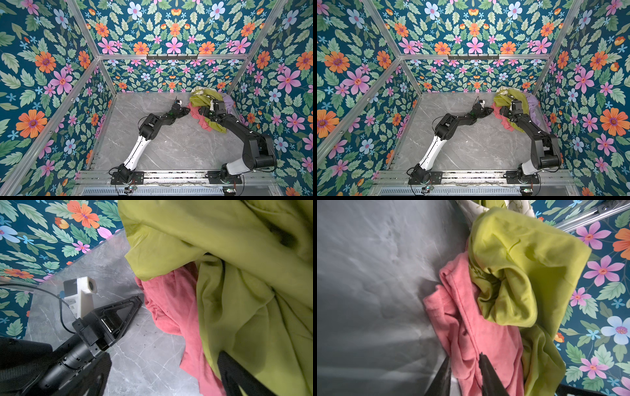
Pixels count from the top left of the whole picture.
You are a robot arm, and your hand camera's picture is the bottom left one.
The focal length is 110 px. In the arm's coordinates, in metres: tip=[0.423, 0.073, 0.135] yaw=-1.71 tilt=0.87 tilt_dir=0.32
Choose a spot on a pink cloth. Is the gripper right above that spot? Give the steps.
Pink cloth: at (172, 305)
Where the gripper would land: (187, 345)
Error right in the image ≈ -0.016 m
Error up in the image ≈ 0.056 m
Image right, in the arm's axes = (cos(yaw), sin(yaw)) = (cos(-1.71), sin(-1.71)) = (-0.139, -0.990)
Image up, in the arm's axes = (-sin(yaw), cos(yaw)) = (0.990, -0.139)
Move = error right * image right + error up * image up = -0.016 * (-0.139, -0.990) + 0.056 * (0.990, -0.139) = (0.058, 0.008) m
Goal = tip + move = (0.423, 0.073) + (0.058, 0.008) = (0.481, 0.081) m
Distance to move = sqrt(0.058^2 + 0.008^2) = 0.059 m
Lined up (within 0.02 m)? 0.059 >= 0.02, so no
